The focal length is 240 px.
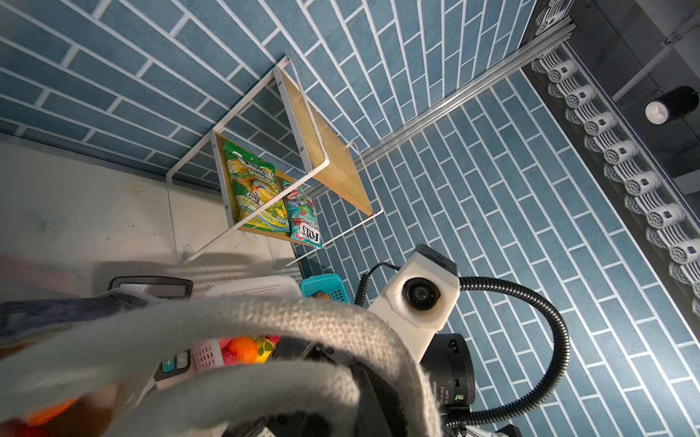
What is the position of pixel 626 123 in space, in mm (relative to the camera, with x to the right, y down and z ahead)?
(694, -264, 597)

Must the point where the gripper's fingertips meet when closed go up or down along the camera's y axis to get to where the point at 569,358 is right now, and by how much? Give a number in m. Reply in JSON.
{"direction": "down", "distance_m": 0.225}

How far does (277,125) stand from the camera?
0.550m

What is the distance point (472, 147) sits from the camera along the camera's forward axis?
72.7 cm

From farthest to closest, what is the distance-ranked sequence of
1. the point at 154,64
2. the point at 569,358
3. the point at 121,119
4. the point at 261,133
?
the point at 569,358 > the point at 261,133 > the point at 121,119 > the point at 154,64

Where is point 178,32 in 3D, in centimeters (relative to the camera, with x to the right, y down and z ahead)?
(-22.1, -26.3, 33.4)

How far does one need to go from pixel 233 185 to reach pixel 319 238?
25.6 cm

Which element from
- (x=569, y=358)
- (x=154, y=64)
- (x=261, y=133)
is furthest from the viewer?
(x=569, y=358)

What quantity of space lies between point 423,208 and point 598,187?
41.3 centimetres

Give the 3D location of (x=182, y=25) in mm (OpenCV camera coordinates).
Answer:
(-211, -267, 328)

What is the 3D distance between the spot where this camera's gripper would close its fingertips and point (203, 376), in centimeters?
4.7

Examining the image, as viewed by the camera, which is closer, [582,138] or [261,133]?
[261,133]

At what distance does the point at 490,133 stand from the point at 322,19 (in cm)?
56.6

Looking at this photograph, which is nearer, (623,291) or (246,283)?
(246,283)

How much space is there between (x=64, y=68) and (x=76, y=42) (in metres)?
0.042

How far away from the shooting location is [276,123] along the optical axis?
21.47 inches

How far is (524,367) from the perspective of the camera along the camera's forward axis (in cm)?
64.1

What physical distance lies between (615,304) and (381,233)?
0.591 meters

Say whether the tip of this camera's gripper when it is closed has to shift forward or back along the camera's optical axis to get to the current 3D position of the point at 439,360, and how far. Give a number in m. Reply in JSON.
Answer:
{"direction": "forward", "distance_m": 0.113}

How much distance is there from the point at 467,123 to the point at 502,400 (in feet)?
2.413

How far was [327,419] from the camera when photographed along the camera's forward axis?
69 mm

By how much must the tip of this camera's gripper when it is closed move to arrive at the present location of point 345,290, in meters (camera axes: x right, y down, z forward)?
(0.015, 0.115, 0.748)

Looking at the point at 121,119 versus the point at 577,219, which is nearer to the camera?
the point at 121,119

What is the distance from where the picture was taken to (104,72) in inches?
13.43

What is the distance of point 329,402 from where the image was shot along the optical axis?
0.232 feet

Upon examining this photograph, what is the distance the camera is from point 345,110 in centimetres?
60.5

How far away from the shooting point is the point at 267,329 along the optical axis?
0.086 meters
